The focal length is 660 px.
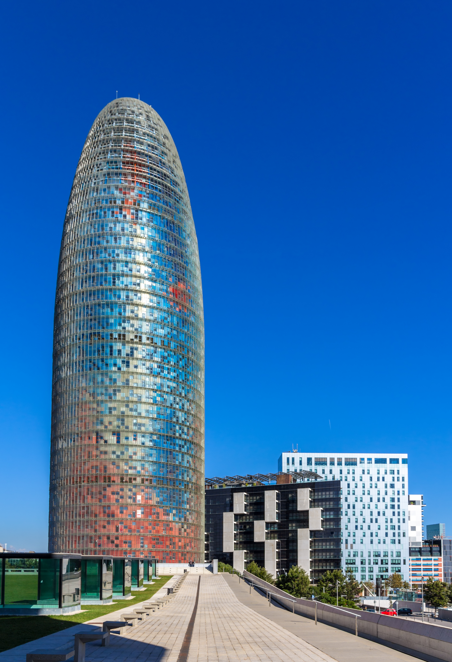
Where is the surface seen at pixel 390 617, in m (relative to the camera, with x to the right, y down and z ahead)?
(6.33, 11.07, 25.28)

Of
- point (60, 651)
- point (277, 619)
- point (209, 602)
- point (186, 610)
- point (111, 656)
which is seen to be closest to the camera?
point (60, 651)

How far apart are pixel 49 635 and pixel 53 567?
9773 millimetres

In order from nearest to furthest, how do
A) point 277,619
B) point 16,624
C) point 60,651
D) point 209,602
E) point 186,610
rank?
point 60,651
point 16,624
point 277,619
point 186,610
point 209,602

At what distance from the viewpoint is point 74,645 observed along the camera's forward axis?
65.8 ft

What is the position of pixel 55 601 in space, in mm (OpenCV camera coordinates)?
(-9353, 14852, 36000)

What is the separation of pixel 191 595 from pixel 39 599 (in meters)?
30.6

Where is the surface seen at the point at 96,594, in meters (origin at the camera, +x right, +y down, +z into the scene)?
(-8.39, 17.09, 42.50)

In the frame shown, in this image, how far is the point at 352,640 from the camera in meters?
25.9

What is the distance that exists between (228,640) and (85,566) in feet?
57.2

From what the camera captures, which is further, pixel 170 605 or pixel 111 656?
pixel 170 605

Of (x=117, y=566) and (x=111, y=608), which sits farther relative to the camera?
(x=117, y=566)

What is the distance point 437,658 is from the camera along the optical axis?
67.2 ft

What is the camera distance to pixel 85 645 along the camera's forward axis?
69.7 ft

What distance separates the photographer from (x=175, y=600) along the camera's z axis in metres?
54.1

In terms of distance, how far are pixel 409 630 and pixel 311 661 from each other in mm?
4579

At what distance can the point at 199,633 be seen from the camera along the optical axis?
28766mm

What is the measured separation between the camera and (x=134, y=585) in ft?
209

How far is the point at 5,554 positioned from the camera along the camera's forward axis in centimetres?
3588

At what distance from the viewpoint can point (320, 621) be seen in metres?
35.0

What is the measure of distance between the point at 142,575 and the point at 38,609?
3827 centimetres

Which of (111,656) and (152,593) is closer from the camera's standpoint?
(111,656)

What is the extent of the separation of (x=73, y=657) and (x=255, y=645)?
25.8ft
